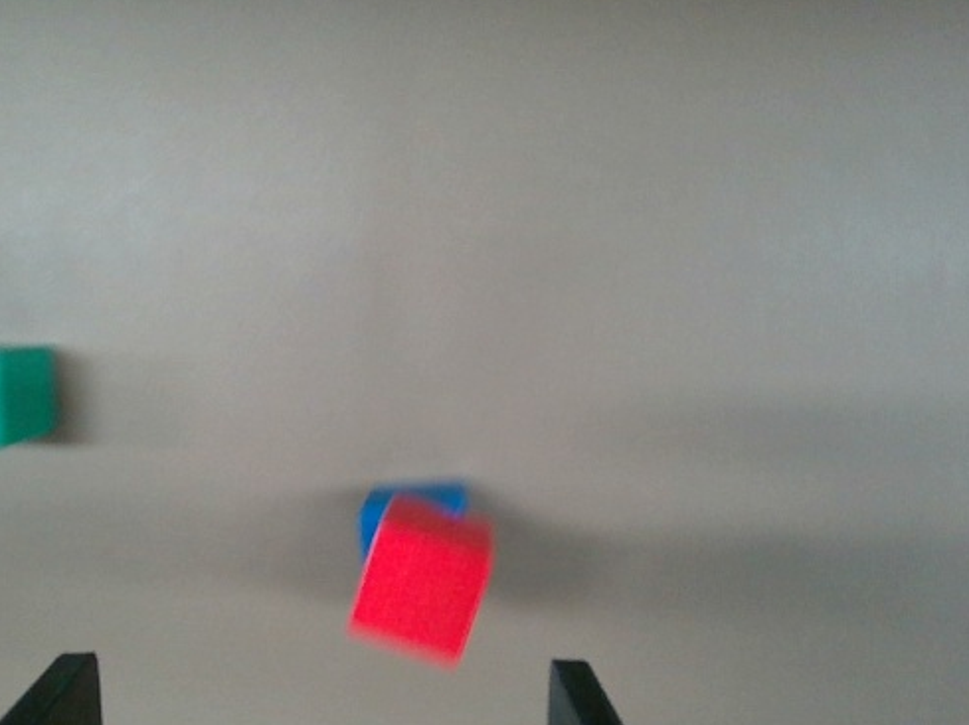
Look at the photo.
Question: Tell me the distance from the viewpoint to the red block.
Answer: The depth is 12.5 inches.

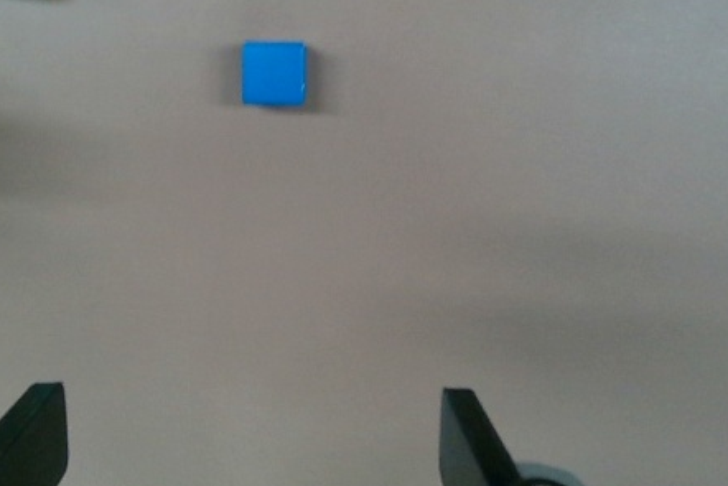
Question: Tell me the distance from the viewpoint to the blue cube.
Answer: The depth is 20.2 inches.

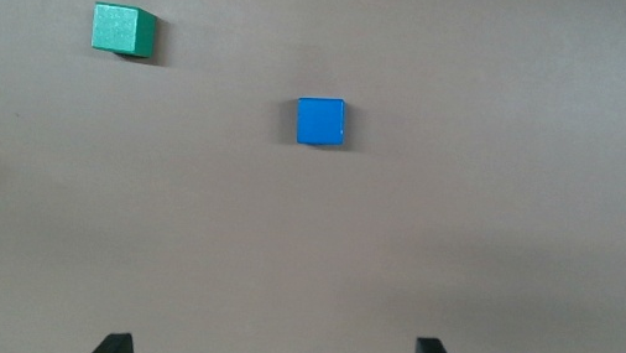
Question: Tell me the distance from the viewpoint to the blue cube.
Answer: The depth is 20.8 inches.

